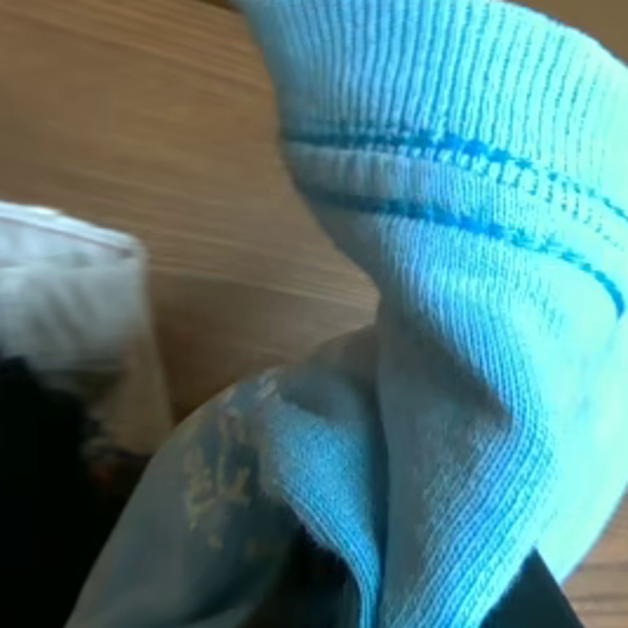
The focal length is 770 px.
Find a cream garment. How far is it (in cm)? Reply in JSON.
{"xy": [45, 274], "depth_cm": 30.1}
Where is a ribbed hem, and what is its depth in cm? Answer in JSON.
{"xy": [410, 64], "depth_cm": 8.4}
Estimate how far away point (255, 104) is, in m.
0.46
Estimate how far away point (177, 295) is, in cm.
40.9
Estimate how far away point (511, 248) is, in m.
0.09
